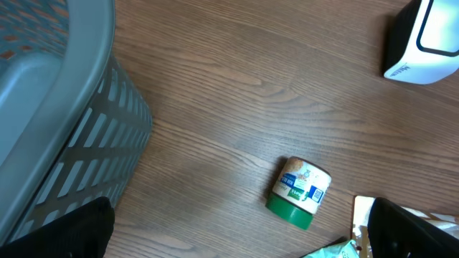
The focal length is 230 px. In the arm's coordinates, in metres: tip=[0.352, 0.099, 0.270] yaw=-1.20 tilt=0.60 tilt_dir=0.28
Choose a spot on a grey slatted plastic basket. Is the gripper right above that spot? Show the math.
Grey slatted plastic basket: pixel (95, 139)
Spot straight below the gripper: (218, 174)
Offset right in the picture: about -0.093 m
Offset up in the picture: about 0.035 m
Picture right, in the arm's axes = (cos(yaw), sin(yaw)) = (cos(-1.20), sin(-1.20)) = (0.362, -0.932)
Picture up, in the arm's axes = (-sin(yaw), cos(yaw)) = (0.932, 0.362)
Move = offset right * picture right + offset up * picture up = -0.093 * (0.362, -0.932) + 0.035 * (0.932, 0.362) = (-0.001, 0.099) m
Goal = tip + move = (0.352, 0.099) + (-0.001, 0.099) = (0.351, 0.198) m
Distance to move = sqrt((-0.001)^2 + 0.099^2) = 0.099 m
Lined up (within 0.02 m)? 0.099 >= 0.02, so no
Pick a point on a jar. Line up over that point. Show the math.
Jar: pixel (297, 194)
Spot straight below the gripper: (218, 174)
Offset right in the picture: about 0.103 m
Offset up in the picture: about -0.022 m
Picture right, in the arm's axes = (cos(yaw), sin(yaw)) = (cos(-1.20), sin(-1.20)) = (0.362, -0.932)
Picture up, in the arm's axes = (-sin(yaw), cos(yaw)) = (0.932, 0.362)
Move = offset right * picture right + offset up * picture up = 0.103 * (0.362, -0.932) + (-0.022) * (0.932, 0.362) = (0.017, -0.104) m
Goal = tip + move = (0.352, 0.099) + (0.017, -0.104) = (0.369, -0.005) m
Distance to move = sqrt(0.017^2 + (-0.104)^2) = 0.105 m
Lined up before moving (within 0.02 m)? 0.105 >= 0.02, so no
